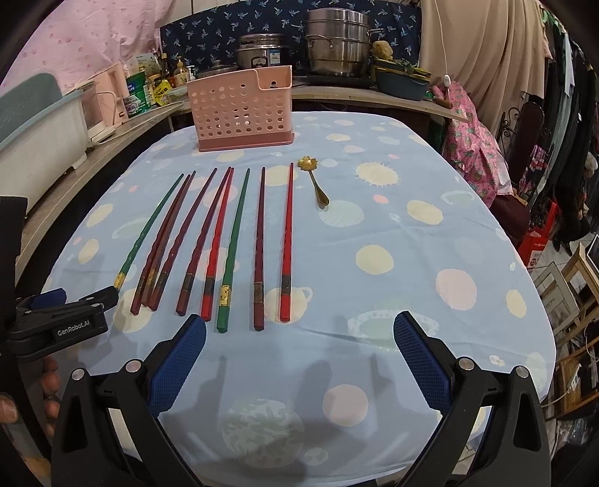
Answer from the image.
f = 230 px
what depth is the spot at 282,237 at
Approximately 22.5 cm

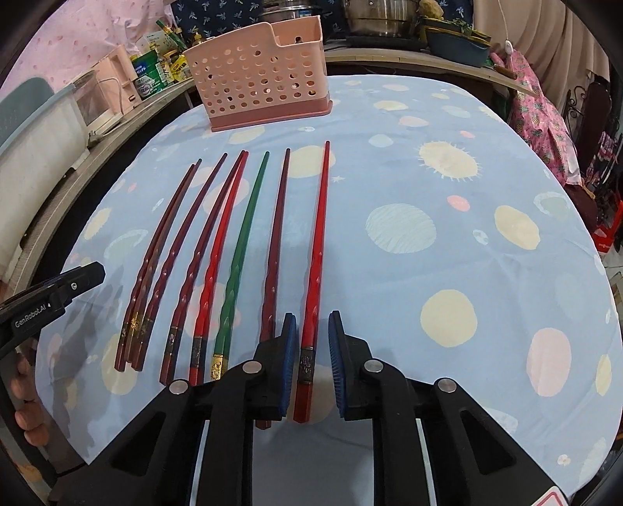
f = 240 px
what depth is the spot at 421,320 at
Approximately 11.9 cm

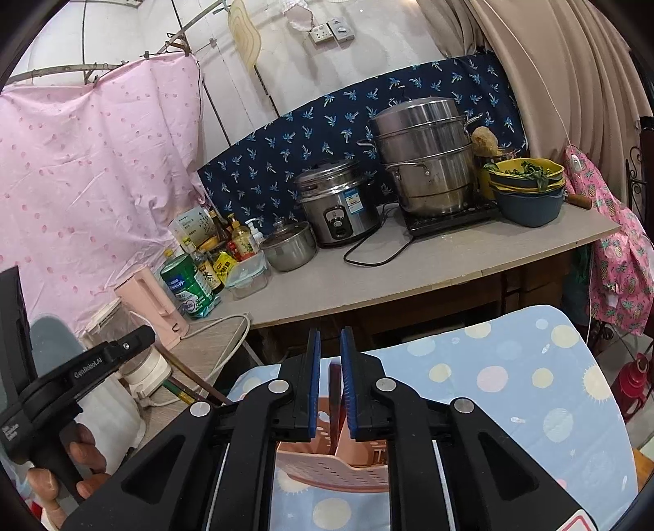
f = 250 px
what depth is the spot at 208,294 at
Approximately 79.2 cm

